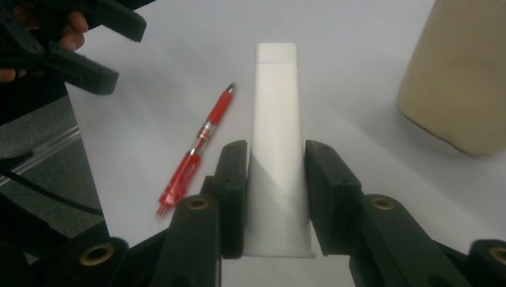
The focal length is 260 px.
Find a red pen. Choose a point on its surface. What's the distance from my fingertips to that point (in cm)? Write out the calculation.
Where the fingertips would meet: at (273, 158), depth: about 11.2 cm
Red pen: at (178, 184), depth: about 21.2 cm
Forward = object depth - fingertip depth = 21.2 - 11.2 = 10.0 cm
Right of the fingertips: about -7.0 cm
Down from the fingertips: about 2.7 cm
Straight-line distance = sqrt(forward^2 + right^2 + down^2) = sqrt(10.0^2 + (-7.0)^2 + 2.7^2) = 12.5 cm
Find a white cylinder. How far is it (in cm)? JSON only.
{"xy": [278, 236], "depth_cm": 7.4}
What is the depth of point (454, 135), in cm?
19.0
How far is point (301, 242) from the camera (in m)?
0.075
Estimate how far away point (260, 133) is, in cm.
8.7
